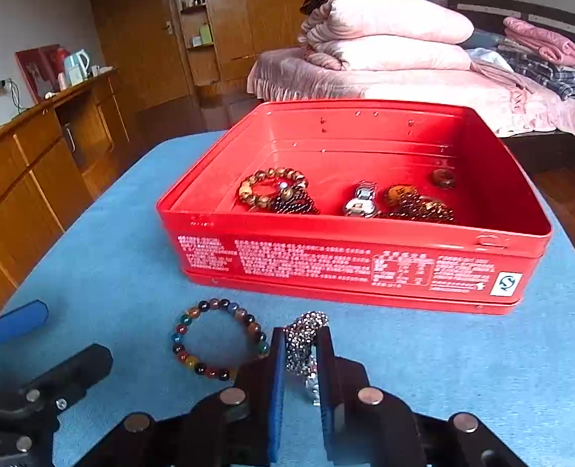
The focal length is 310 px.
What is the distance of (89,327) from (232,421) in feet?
0.694

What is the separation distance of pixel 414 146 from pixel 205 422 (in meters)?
0.355

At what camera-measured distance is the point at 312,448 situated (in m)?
0.128

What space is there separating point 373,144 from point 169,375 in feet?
1.047

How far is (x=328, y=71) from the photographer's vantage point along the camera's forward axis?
1.056 metres

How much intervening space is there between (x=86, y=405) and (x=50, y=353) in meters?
0.076

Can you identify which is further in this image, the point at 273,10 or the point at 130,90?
the point at 130,90

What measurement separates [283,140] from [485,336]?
313 millimetres

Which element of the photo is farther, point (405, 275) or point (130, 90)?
point (130, 90)

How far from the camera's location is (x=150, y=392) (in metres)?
0.163

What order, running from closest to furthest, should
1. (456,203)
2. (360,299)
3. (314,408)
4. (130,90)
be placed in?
(314,408), (360,299), (456,203), (130,90)

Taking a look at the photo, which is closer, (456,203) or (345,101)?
(456,203)

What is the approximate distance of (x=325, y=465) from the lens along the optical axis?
0.119 metres

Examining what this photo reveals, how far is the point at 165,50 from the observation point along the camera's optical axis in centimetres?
307.0

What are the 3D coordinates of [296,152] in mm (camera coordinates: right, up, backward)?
(10, 102, -383)

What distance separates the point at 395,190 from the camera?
10.57 inches

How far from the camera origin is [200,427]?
5.8 cm

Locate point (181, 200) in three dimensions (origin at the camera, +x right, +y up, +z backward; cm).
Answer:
(-7.9, 2.6, -22.3)

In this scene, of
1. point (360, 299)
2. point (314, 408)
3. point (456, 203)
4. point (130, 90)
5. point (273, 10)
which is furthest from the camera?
point (130, 90)

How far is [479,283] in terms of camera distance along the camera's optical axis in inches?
6.12

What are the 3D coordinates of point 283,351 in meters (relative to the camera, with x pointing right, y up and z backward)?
(-0.001, -0.040, -0.102)

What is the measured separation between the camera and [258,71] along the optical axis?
201.7cm

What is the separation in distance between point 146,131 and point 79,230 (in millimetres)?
2778
